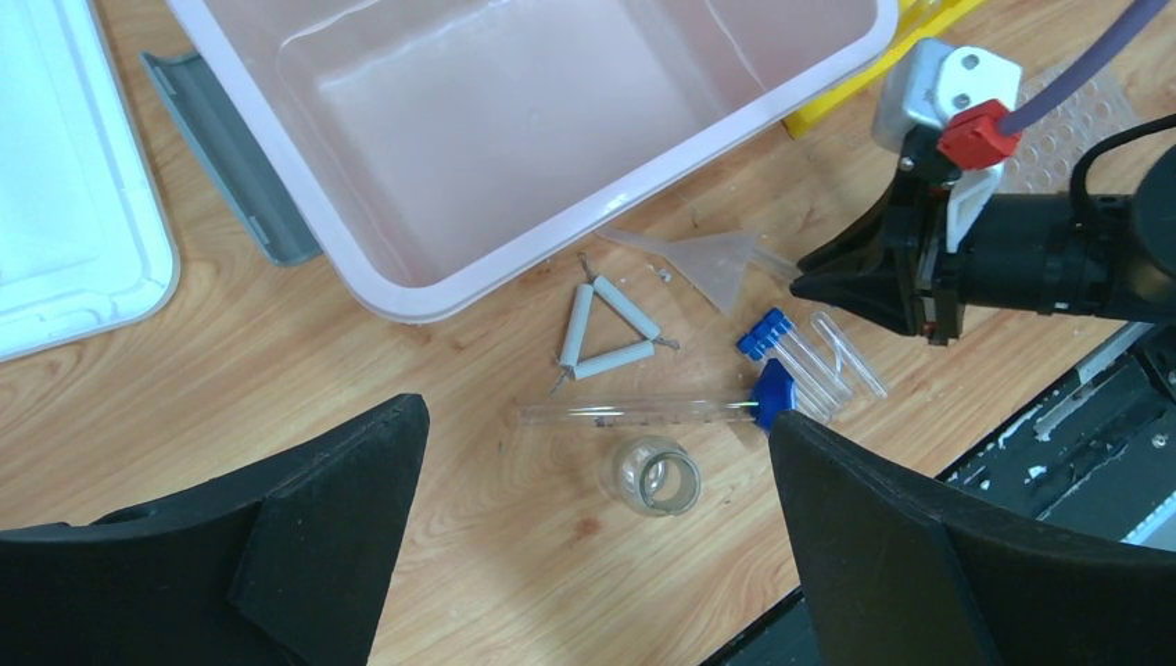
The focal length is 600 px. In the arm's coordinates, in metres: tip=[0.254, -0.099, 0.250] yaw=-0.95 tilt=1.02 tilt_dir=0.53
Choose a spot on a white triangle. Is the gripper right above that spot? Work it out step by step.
White triangle: at (606, 333)
Going straight down, the gripper lands at: (546, 420)
Offset right in the image: about 0.038 m
Offset up in the image: about 0.056 m
Image right, in the arm's axes = (cos(yaw), sin(yaw)) = (cos(-0.95), sin(-0.95)) = (0.582, -0.813)
Image up, in the arm's axes = (-sin(yaw), cos(yaw)) = (0.813, 0.582)
Move = offset right * image right + offset up * image up = 0.038 * (0.582, -0.813) + 0.056 * (0.813, 0.582) = (0.068, 0.002) m
Goal = tip + move = (0.254, -0.099) + (0.068, 0.002) = (0.322, -0.097) m
Distance to move = sqrt(0.068^2 + 0.002^2) = 0.068 m
Lined up (within 0.02 m)? 0.068 >= 0.02, so no
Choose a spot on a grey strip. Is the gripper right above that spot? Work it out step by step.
Grey strip: at (229, 153)
Going straight down, the gripper lands at: (546, 420)
Offset right in the image: about -0.143 m
Offset up in the image: about 0.106 m
Image right, in the arm's axes = (cos(yaw), sin(yaw)) = (cos(-0.95), sin(-0.95)) = (0.582, -0.813)
Image up, in the arm's axes = (-sin(yaw), cos(yaw)) = (0.813, 0.582)
Move = offset right * image right + offset up * image up = -0.143 * (0.582, -0.813) + 0.106 * (0.813, 0.582) = (0.003, 0.178) m
Goal = tip + move = (0.254, -0.099) + (0.003, 0.178) = (0.257, 0.079) m
Distance to move = sqrt(0.003^2 + 0.178^2) = 0.178 m
Lined up (within 0.02 m)? 0.178 >= 0.02, so no
